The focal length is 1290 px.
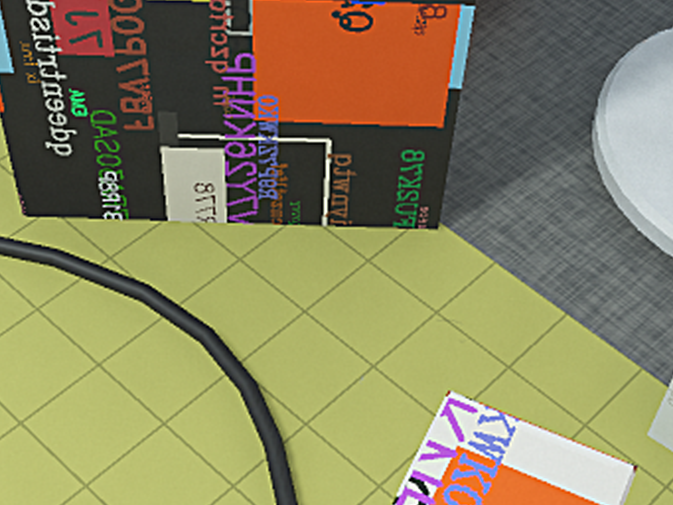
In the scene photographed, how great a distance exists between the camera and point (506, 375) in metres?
0.441

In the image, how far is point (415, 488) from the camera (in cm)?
22.9

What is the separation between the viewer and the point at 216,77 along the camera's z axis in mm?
423

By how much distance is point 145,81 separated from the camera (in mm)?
425

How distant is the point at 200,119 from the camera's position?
43.8cm
